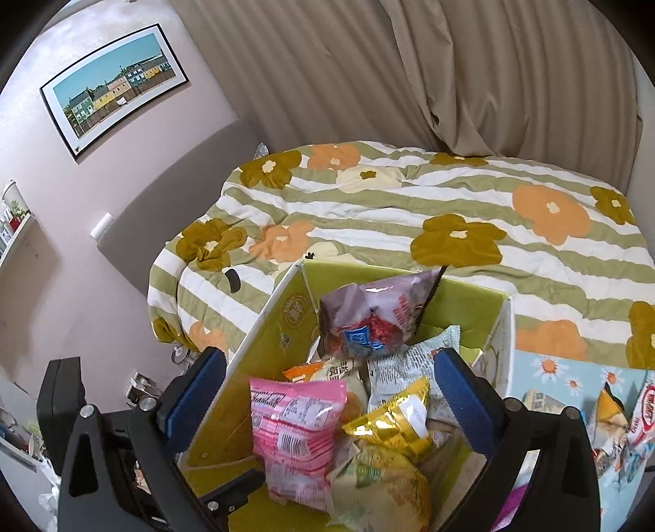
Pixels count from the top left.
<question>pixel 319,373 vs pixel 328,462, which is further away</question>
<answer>pixel 319,373</answer>
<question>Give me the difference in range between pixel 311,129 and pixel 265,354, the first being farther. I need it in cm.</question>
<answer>91</answer>
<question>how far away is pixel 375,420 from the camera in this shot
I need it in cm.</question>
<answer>19</answer>
